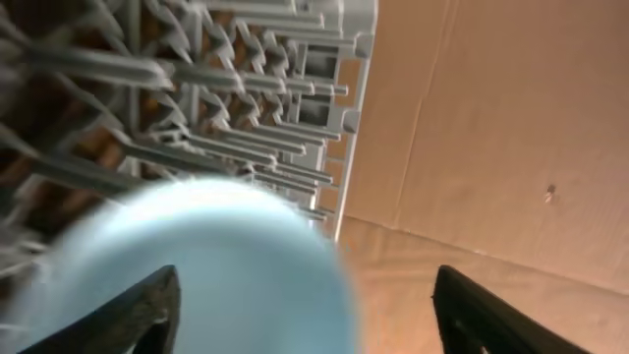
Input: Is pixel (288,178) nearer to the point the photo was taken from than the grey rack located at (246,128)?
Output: no
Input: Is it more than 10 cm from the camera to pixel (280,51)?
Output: yes
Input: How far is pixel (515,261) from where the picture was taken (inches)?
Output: 18.4
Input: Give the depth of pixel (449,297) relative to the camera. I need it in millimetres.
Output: 84
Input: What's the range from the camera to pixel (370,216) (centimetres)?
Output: 54.0
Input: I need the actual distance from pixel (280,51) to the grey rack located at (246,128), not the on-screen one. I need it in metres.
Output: 0.096
